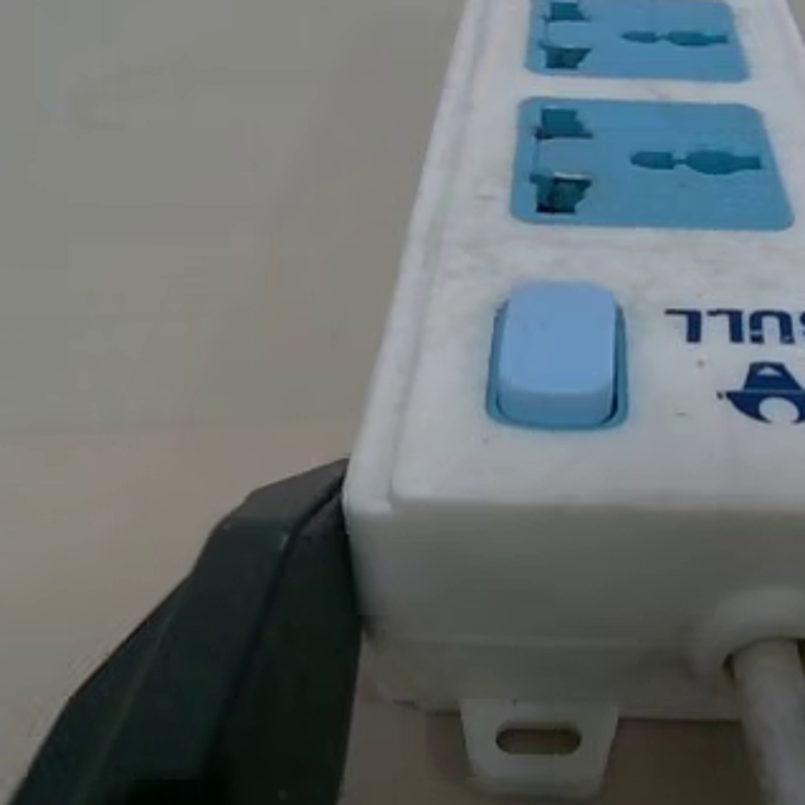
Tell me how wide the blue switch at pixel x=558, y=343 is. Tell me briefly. 1.1 centimetres or so.
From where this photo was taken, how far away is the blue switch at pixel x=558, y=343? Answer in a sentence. I'd say 8.8 centimetres.
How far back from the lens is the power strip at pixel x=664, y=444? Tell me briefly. 8.4 centimetres, roughly.
